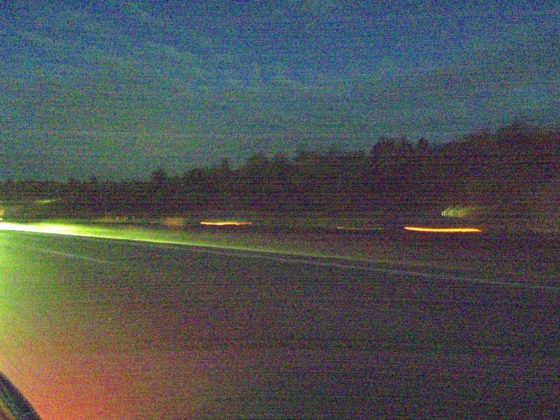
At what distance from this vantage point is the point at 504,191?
29.6 metres

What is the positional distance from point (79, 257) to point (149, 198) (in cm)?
6369

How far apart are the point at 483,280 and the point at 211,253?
349 inches

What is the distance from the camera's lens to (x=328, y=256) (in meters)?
11.0

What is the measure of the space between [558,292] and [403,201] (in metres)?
31.8

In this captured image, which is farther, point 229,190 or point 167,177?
point 167,177

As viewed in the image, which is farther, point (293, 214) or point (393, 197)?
point (293, 214)

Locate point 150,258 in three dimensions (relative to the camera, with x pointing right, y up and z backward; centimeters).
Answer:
(-436, -158, -1172)

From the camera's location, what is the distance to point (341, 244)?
1095cm

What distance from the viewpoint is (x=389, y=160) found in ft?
124

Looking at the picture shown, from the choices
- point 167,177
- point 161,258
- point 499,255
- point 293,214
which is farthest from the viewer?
point 167,177

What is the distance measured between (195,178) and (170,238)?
56.7 metres

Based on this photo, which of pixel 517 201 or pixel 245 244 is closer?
pixel 245 244

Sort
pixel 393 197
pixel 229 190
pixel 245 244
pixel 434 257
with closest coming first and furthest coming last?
1. pixel 434 257
2. pixel 245 244
3. pixel 393 197
4. pixel 229 190

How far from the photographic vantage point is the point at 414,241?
30.8 ft

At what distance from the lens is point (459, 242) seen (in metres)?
8.70

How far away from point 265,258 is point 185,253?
356 cm

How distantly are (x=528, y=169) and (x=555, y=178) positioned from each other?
3742 mm

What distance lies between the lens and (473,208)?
31.5 meters

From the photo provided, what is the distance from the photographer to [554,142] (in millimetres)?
31517

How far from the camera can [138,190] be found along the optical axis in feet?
248

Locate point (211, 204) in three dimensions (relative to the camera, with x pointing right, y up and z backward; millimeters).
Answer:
(-11181, 826, -56610)

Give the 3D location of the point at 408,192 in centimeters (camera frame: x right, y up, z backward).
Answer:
(1273, 166, -3458)
